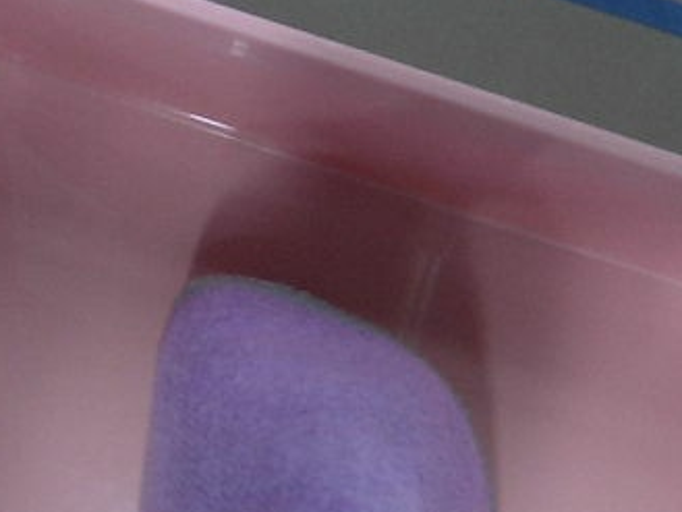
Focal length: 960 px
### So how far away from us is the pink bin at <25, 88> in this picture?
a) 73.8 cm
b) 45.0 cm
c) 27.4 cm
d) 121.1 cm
c

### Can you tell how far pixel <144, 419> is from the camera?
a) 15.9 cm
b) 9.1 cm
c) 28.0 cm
c

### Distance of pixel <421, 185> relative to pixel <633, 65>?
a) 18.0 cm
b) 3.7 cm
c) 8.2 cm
c

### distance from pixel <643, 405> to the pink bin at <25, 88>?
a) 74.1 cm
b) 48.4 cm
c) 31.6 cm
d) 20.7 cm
d

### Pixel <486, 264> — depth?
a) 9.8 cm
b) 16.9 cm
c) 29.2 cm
c

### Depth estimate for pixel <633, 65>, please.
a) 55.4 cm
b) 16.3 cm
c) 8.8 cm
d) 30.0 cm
d

